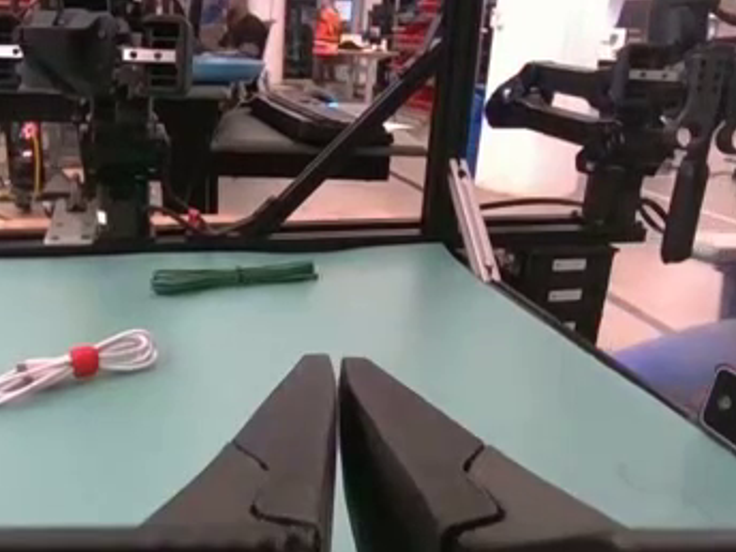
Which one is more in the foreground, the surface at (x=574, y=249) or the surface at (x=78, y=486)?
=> The surface at (x=78, y=486)
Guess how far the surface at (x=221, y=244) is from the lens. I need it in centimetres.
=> About 78.1 cm
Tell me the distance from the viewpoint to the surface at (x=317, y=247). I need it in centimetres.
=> About 81.7 cm
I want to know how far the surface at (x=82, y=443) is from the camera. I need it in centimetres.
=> About 42.4 cm
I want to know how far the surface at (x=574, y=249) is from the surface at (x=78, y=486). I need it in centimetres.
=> About 70.7 cm
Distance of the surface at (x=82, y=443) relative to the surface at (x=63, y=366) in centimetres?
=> About 8.0 cm
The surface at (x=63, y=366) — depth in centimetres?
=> About 48.0 cm
